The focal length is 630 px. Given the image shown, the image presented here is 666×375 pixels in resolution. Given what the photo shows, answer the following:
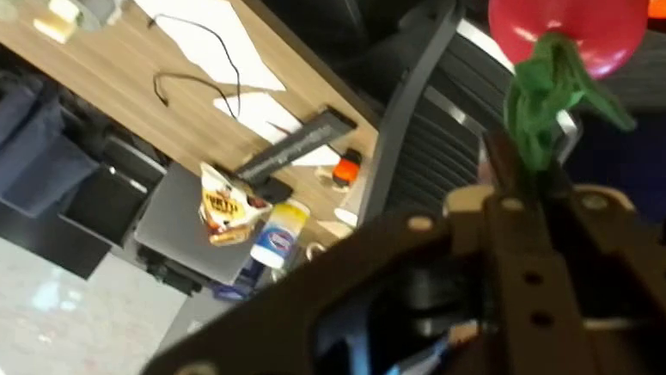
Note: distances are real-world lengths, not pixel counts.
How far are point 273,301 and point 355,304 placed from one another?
0.013m

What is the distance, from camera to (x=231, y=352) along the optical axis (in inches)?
3.45

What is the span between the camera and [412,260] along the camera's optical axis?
0.356ft

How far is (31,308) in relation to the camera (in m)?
3.614

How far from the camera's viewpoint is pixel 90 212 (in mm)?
2440

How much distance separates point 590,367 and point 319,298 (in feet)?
0.134

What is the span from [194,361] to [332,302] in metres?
0.021

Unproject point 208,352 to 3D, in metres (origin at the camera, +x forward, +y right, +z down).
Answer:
(0.088, -0.016, 0.022)

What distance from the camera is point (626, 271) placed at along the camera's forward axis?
0.097 m

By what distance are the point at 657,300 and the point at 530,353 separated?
0.079ft

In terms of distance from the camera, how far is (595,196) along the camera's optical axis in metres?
0.121

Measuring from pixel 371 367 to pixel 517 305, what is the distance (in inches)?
1.23

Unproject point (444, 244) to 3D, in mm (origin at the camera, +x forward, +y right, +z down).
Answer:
(112, 20, 10)

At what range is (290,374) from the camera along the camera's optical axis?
0.271ft

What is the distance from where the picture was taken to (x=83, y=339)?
3775 millimetres

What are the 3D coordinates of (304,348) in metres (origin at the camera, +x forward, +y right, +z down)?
(0.087, -0.004, 0.022)

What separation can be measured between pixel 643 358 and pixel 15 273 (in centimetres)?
387.1

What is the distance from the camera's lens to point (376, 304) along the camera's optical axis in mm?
106
